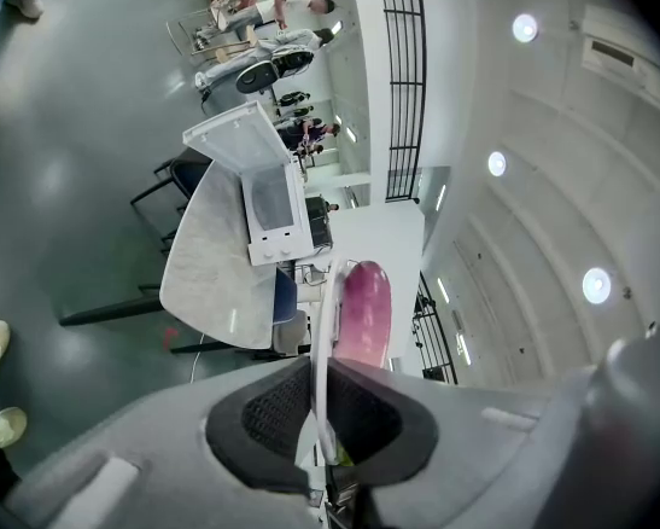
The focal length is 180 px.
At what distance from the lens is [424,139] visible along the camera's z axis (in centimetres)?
363.5

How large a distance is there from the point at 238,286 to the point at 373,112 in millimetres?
4254

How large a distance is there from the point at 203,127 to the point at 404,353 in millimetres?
3633

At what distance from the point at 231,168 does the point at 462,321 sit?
7.372 m

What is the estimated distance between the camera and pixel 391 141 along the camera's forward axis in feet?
12.143

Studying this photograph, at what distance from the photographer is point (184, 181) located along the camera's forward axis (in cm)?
69.8

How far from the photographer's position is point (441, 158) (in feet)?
13.248

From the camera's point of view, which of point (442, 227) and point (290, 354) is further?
point (442, 227)

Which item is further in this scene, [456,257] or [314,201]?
[456,257]

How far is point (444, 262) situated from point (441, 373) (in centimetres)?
399.7

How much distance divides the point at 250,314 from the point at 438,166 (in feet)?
18.293

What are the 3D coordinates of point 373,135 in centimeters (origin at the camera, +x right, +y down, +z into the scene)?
(97.3, -282.2, 351.2)

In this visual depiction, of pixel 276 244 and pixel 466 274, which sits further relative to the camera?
pixel 466 274

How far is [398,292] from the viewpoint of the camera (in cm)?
345.9

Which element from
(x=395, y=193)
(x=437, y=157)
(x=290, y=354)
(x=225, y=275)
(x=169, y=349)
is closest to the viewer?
(x=225, y=275)

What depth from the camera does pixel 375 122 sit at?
328.4cm

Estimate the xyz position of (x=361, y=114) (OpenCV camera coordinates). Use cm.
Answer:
(74.0, -339.9, 345.8)

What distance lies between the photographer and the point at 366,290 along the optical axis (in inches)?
4.93

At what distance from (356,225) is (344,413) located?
4621 mm

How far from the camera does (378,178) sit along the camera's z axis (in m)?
4.350

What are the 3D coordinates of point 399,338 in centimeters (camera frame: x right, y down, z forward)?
(128.6, 134.2, 306.6)

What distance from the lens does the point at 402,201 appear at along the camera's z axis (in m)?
4.878

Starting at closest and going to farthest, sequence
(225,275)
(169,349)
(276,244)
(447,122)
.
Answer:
1. (225,275)
2. (276,244)
3. (169,349)
4. (447,122)
